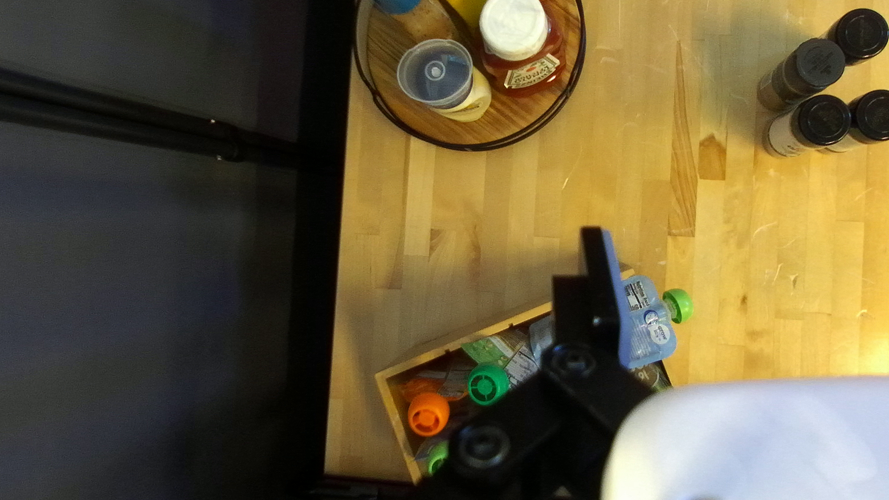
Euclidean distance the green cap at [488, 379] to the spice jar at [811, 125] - 35.0cm.
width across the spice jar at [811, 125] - 4.2cm.
